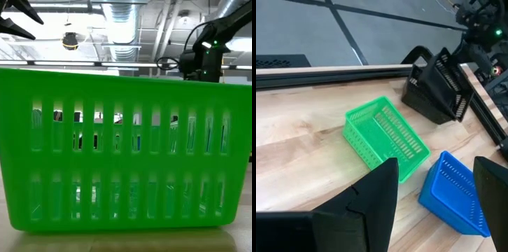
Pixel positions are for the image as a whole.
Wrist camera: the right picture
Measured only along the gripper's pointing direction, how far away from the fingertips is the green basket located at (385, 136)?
13.8 inches
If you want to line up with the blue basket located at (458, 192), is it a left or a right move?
right
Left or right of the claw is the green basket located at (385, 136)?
left
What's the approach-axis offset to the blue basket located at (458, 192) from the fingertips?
13.3 inches
